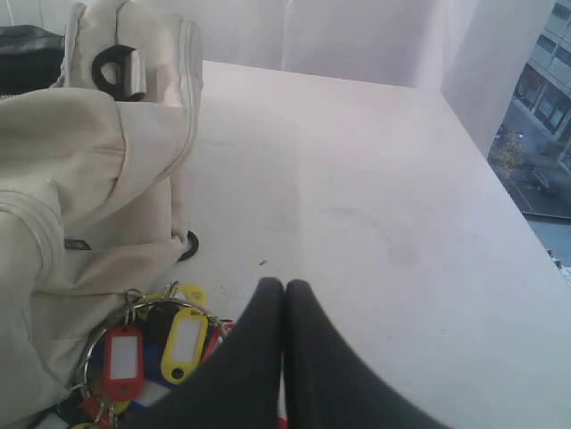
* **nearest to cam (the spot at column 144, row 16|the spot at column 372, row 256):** the spot at column 144, row 16
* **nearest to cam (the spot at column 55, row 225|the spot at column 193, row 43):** the spot at column 55, row 225
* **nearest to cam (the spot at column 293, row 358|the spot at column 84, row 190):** the spot at column 293, row 358
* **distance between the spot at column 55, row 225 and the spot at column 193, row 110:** 12 centimeters
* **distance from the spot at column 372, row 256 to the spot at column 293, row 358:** 30 centimeters
